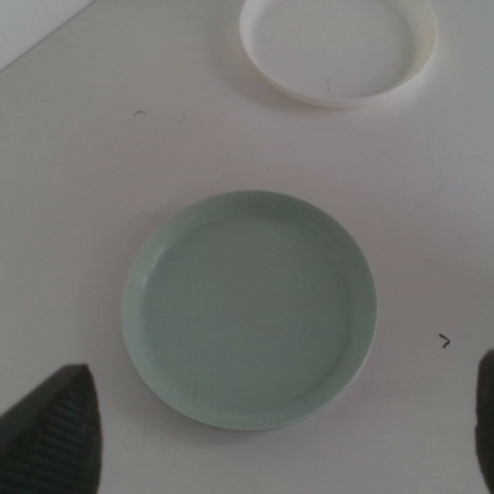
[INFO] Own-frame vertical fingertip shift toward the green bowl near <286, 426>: Down
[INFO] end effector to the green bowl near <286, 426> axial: 10.2 inches
